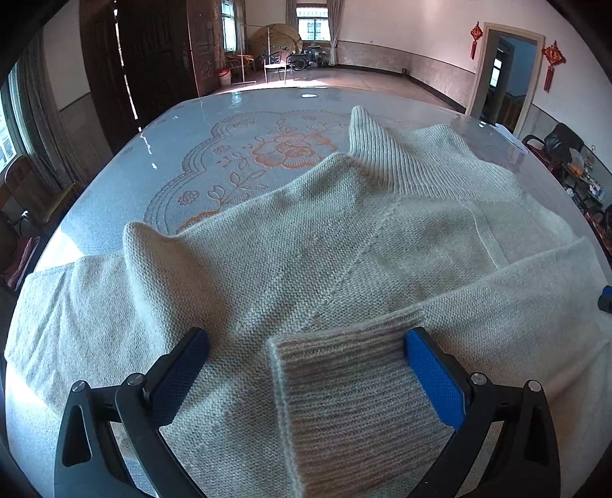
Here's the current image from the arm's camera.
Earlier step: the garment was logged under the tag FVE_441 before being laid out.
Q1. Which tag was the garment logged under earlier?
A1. It was logged under the tag FVE_441.

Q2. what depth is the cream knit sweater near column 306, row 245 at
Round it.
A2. 16 centimetres

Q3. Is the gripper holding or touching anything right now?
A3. Its right finger appears to be touching the ribbed cuff of the knitted garment, but it isn't clear that the gripper is holding it.

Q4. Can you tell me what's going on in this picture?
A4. A gripper with blue pads is reaching over a knitted garment spread on a table with a floral pattern, in a room with a doorway and windows in the background.

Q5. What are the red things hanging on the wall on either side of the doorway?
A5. They are red hanging ornaments with tassels.

